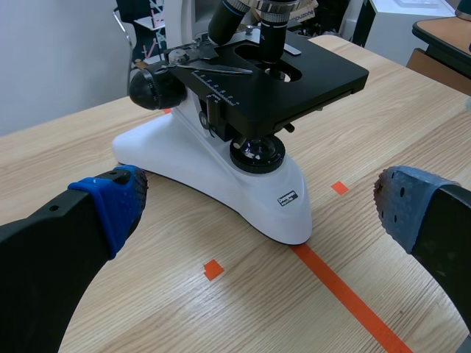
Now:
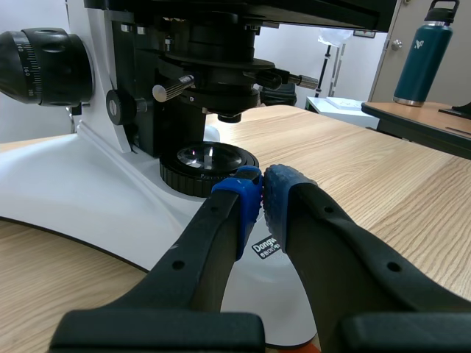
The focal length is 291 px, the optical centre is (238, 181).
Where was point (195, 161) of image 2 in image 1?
[250, 151]
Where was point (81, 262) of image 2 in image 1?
[187, 195]
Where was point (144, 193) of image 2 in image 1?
[222, 166]
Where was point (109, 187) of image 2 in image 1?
[201, 159]
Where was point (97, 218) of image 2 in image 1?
[196, 176]
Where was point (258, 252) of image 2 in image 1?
[280, 202]
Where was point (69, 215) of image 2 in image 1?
[180, 172]
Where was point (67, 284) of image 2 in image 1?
[183, 207]
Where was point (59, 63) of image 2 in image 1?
[169, 88]
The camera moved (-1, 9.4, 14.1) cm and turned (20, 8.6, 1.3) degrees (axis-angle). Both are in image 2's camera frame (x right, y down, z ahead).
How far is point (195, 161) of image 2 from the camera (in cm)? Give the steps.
Match in image 1: (250, 151)
Lens distortion: small
Without the rotation = (250, 151) rotated by (-20, -8.6, -1.3) degrees = (206, 255)
Parallax in y = 255 - 161 = 94 px
Pixels from centre = 255 - 181 = 74 px
Depth = (focal length * move down - pixels from centre * move ahead) / parallax = (291 * 9.4 - 74 * 14.1) / 94 = (2735.4 - 1043.4) / 94 = 1692 / 94 = 18.0 cm
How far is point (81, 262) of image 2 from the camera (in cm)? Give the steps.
Match in image 1: (187, 195)
Lens distortion: small
Without the rotation = (187, 195) rotated by (-20, -8.6, -1.3) degrees = (135, 308)
Parallax in x = 135 - 81 = 54 px
Pixels from centre = 135 - 238 = -103 px
Depth = (focal length * move right - pixels from centre * move ahead) / parallax = (291 * (-1) - (-103) * 14.1) / 54 = (-291 - (-1452.3)) / 54 = 1161.3 / 54 = 21.5 cm
